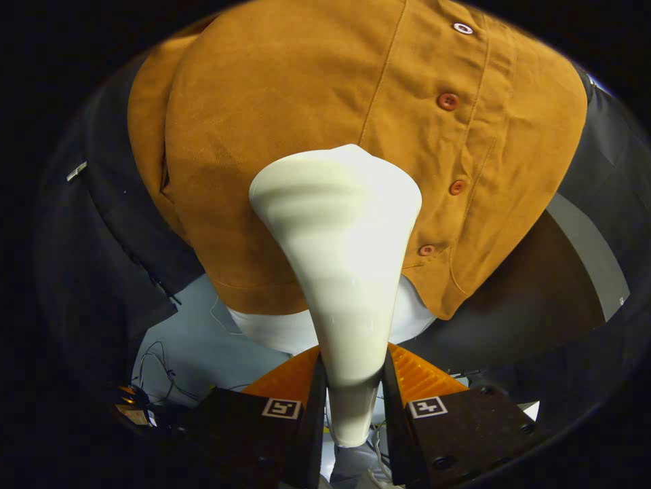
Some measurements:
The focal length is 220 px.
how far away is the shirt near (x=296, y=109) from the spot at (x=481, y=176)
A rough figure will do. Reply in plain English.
A string stretched from the spot at (x=481, y=176) to the shirt near (x=296, y=109) would measure 0.15 m.
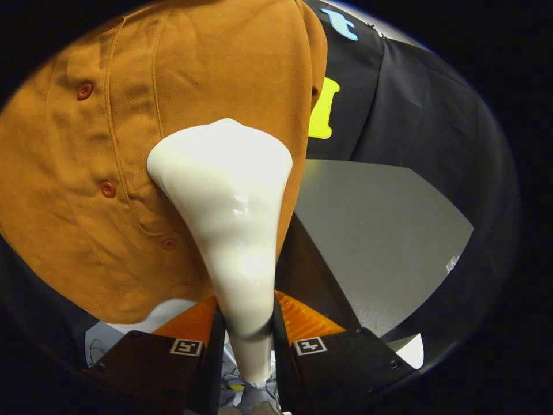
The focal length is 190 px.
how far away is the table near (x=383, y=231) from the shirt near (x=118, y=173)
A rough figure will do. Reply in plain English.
A string stretched from the shirt near (x=118, y=173) to the table near (x=383, y=231) would measure 0.27 m.
